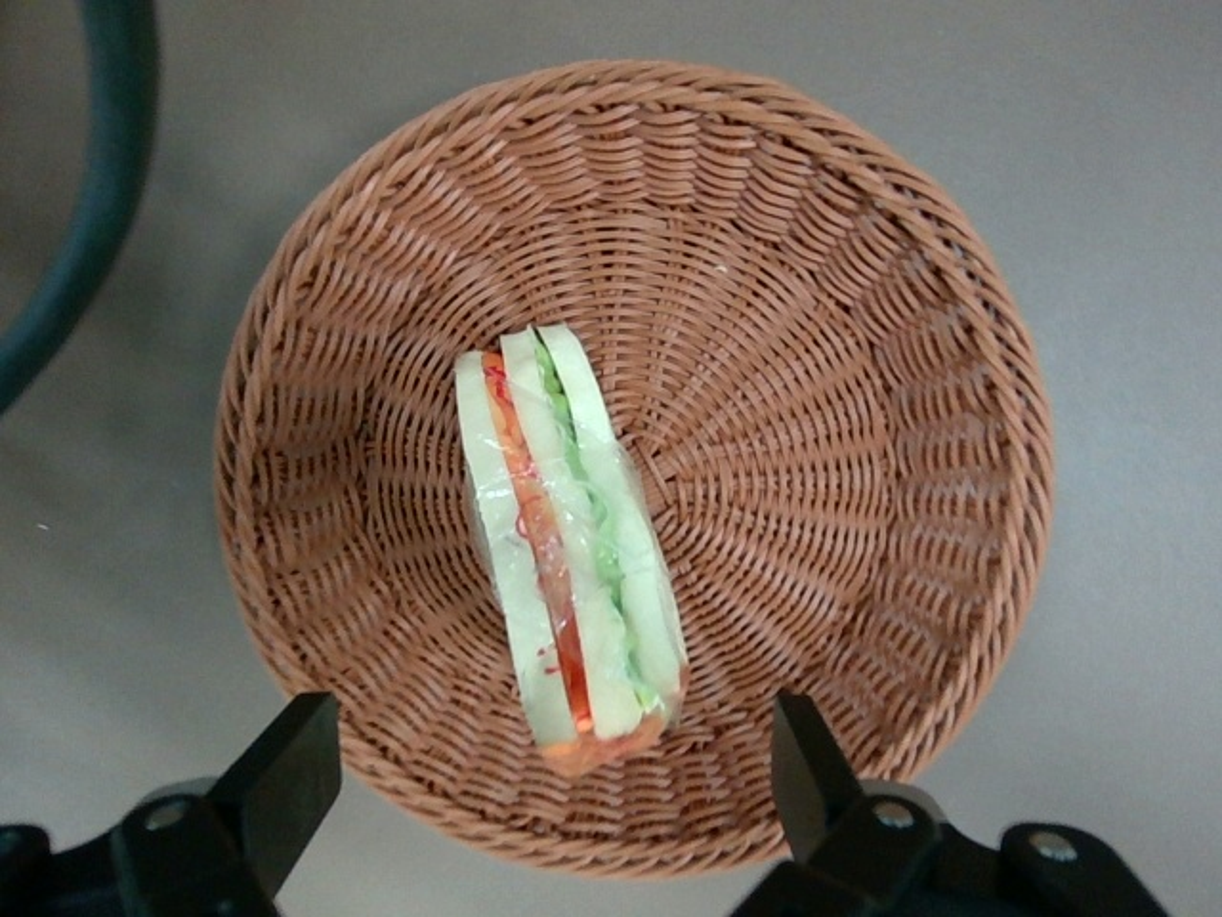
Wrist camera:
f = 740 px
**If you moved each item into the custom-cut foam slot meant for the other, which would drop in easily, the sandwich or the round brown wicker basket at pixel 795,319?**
The sandwich

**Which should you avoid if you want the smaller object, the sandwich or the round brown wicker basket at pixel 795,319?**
The round brown wicker basket

